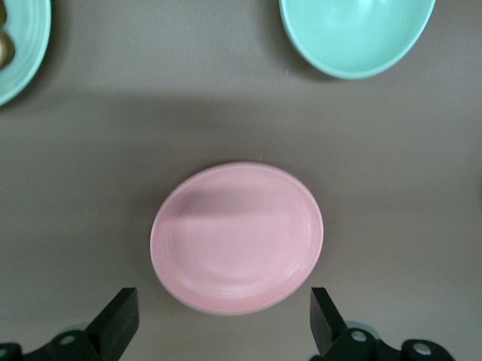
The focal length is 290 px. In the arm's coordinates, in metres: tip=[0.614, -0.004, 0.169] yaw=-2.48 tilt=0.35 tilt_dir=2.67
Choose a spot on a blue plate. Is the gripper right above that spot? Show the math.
Blue plate: at (28, 16)
Spot straight below the gripper: (209, 184)
Offset right in the picture ≈ -0.136 m
Offset up in the picture ≈ 0.157 m
Picture right, in the arm's axes = (cos(yaw), sin(yaw)) = (cos(-2.48), sin(-2.48)) = (-0.789, -0.614)
Picture up, in the arm's axes = (-sin(yaw), cos(yaw)) = (0.614, -0.789)
Move = offset right × picture right + offset up × picture up = -0.136 × (-0.789, -0.614) + 0.157 × (0.614, -0.789) = (0.204, -0.040) m
Goal = tip + move = (0.614, -0.004) + (0.204, -0.040) = (0.818, -0.044) m
Distance to move = √(0.204² + (-0.040)²) = 0.208 m
Lined up (within 0.02 m)? 0.208 ≥ 0.02, so no
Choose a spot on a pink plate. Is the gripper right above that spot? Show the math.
Pink plate: at (236, 236)
Spot straight below the gripper: (209, 184)
Offset right in the picture ≈ 0.028 m
Offset up in the picture ≈ -0.075 m
Picture right, in the arm's axes = (cos(yaw), sin(yaw)) = (cos(-2.48), sin(-2.48)) = (-0.789, -0.614)
Picture up, in the arm's axes = (-sin(yaw), cos(yaw)) = (0.614, -0.789)
Move = offset right × picture right + offset up × picture up = 0.028 × (-0.789, -0.614) + (-0.075) × (0.614, -0.789) = (-0.068, 0.042) m
Goal = tip + move = (0.614, -0.004) + (-0.068, 0.042) = (0.546, 0.038) m
Distance to move = √((-0.068)² + 0.042²) = 0.080 m
Lined up (within 0.02 m)? 0.080 ≥ 0.02, so no
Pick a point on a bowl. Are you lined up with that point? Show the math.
Bowl: at (352, 39)
Spot straight below the gripper: (209, 184)
Offset right in the picture ≈ 0.146 m
Offset up in the picture ≈ 0.137 m
Picture right, in the arm's axes = (cos(yaw), sin(yaw)) = (cos(-2.48), sin(-2.48)) = (-0.789, -0.614)
Picture up, in the arm's axes = (-sin(yaw), cos(yaw)) = (0.614, -0.789)
Move = offset right × picture right + offset up × picture up = 0.146 × (-0.789, -0.614) + 0.137 × (0.614, -0.789) = (-0.031, -0.198) m
Goal = tip + move = (0.614, -0.004) + (-0.031, -0.198) = (0.583, -0.202) m
Distance to move = √((-0.031)² + (-0.198)²) = 0.200 m
Lined up (within 0.02 m)? 0.200 ≥ 0.02, so no
